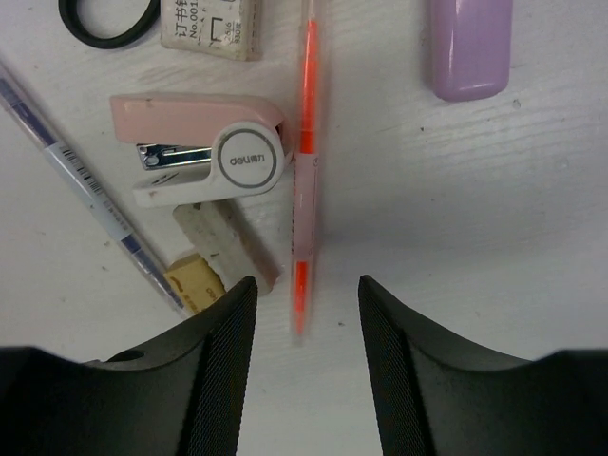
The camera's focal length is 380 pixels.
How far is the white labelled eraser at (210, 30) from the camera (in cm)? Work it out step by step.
Physical span: about 3.3 cm
Edge pixels: (161, 30), (258, 30)
Apparent span = 258 - 161 = 97 px
Depth = focal length * physical span / apparent span = 380 * 3.3 / 97 = 12.9 cm
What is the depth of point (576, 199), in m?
0.15
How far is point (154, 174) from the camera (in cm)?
16.3
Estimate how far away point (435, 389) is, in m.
0.06
